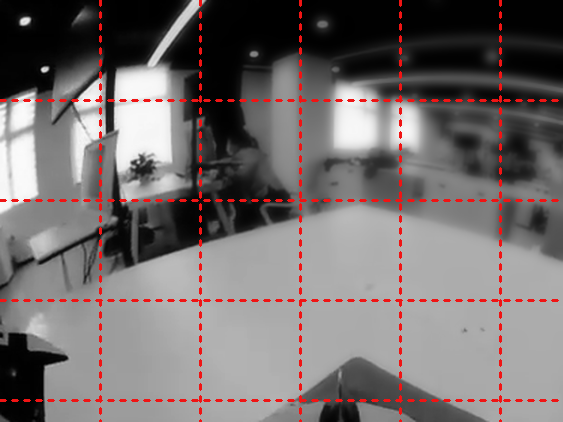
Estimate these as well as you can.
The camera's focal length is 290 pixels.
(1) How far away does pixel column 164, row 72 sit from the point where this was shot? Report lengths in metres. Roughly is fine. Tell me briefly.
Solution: Roughly 4.0 m from the viewpoint.
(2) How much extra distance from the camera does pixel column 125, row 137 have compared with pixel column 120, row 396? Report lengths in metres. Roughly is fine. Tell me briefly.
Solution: 3.6 m farther.
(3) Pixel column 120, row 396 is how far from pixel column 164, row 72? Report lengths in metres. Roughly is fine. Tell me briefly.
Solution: Around 4.8 m, point to point.
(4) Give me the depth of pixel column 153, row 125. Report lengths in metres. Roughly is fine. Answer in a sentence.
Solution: The depth is 4.1 m.
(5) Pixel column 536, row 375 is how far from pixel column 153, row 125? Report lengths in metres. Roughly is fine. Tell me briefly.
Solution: Somewhere around 4.9 m.
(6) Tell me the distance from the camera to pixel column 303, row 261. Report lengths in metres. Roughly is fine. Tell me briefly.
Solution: About 0.7 m.
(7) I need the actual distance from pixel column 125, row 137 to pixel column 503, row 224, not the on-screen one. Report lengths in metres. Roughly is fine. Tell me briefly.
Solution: 5.0 m or so.
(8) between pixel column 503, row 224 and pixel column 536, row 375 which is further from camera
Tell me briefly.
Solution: Pixel column 503, row 224.
